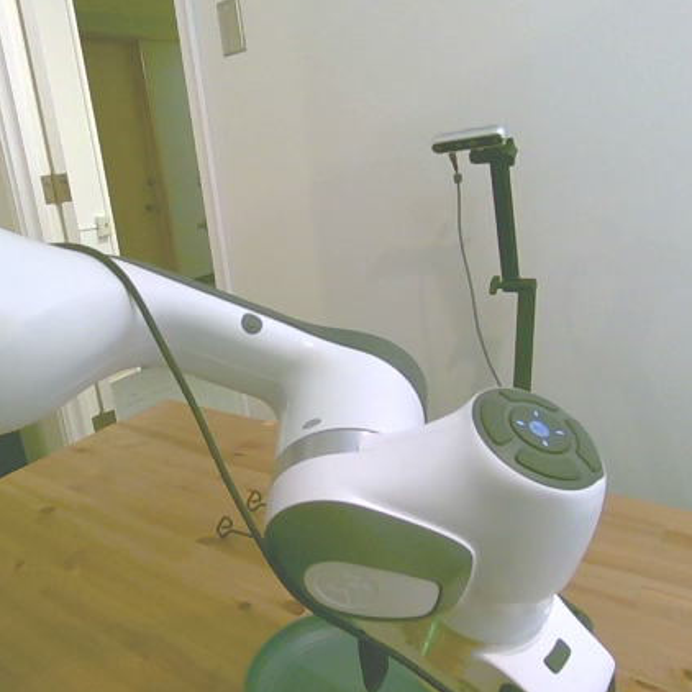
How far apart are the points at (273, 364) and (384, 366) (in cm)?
7.1
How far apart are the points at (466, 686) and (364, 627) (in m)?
0.085
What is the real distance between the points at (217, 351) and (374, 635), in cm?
25.3
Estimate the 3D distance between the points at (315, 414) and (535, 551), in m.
0.134
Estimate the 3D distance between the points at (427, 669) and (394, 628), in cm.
3.3
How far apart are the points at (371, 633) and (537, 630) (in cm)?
15.2
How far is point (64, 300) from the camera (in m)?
0.315
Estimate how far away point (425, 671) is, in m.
0.450
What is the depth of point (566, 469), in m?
0.302
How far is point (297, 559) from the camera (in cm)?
33.2
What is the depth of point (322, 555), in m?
0.321
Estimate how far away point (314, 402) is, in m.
0.387
